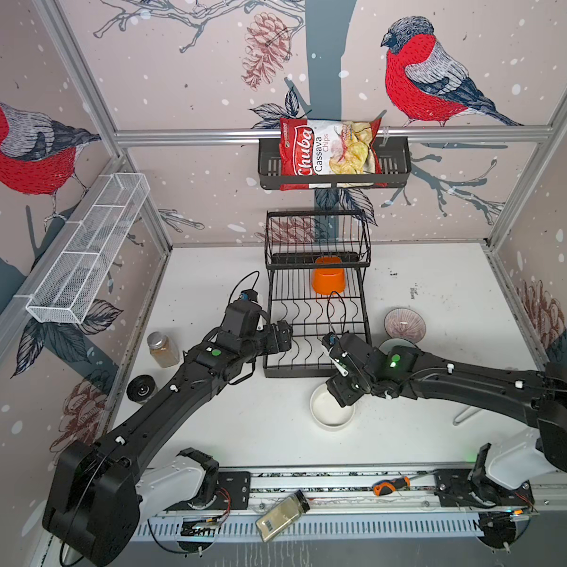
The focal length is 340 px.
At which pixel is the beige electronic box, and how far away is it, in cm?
(272, 523), 67.6 cm
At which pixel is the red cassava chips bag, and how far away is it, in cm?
(315, 154), 88.8 cm
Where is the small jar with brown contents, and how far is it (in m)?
(161, 348), 0.872 m
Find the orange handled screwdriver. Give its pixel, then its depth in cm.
(387, 487), 73.5 cm
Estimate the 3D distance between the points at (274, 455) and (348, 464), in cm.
17.3
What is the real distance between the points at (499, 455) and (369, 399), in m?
0.33
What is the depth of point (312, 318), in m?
1.01
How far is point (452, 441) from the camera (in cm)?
83.1
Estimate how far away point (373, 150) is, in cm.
88.6
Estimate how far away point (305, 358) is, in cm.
93.1
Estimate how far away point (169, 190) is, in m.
1.09
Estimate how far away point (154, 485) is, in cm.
51.4
